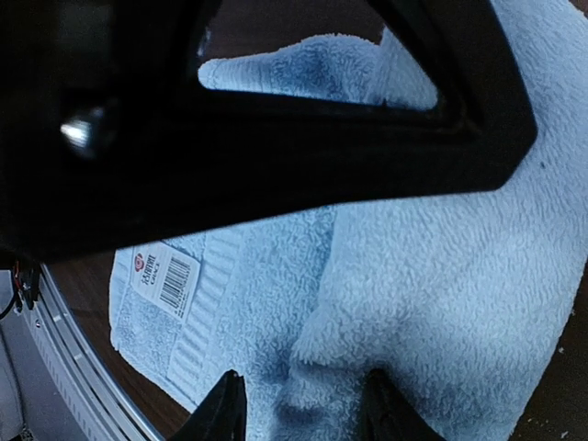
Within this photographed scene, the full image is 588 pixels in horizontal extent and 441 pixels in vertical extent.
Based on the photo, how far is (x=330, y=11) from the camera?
121 mm

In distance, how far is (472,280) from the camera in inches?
2.52

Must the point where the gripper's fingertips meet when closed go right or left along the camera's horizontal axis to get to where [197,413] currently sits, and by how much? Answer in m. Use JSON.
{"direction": "left", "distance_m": 0.027}

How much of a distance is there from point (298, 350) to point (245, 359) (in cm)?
3.3

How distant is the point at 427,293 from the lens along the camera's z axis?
0.071 meters

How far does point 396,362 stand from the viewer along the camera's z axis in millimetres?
78

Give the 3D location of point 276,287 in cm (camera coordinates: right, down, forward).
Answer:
(-0.8, 2.5, 11.3)

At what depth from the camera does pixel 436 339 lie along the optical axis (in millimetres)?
70

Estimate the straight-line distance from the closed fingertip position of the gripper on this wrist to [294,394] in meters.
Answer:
0.005

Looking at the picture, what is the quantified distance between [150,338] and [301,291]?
9.4cm

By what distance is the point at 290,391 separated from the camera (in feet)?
0.307

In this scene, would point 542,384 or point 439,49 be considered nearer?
point 439,49

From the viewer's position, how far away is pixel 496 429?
0.062 meters

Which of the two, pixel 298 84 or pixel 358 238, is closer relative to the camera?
pixel 358 238

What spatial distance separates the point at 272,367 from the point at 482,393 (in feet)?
0.243

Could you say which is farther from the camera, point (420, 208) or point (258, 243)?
point (258, 243)

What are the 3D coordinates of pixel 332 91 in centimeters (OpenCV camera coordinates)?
(1.2, -4.5, 10.3)

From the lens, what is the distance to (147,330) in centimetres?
14.5

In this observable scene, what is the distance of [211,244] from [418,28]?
0.120 m

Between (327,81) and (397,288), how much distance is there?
74mm

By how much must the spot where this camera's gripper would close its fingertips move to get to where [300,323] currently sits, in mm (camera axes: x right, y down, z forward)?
(-1, -17, 14)

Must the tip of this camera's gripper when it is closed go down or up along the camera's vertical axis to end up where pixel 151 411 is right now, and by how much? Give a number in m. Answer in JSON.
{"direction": "down", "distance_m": 0.076}

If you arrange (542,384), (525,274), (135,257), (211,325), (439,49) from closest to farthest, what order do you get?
(439,49) → (525,274) → (542,384) → (211,325) → (135,257)

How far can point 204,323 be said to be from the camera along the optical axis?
0.128 meters

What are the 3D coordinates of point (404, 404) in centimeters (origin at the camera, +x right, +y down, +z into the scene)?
(2.7, 4.8, 6.7)

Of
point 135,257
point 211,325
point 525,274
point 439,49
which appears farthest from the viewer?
point 135,257

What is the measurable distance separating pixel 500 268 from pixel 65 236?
7.8cm
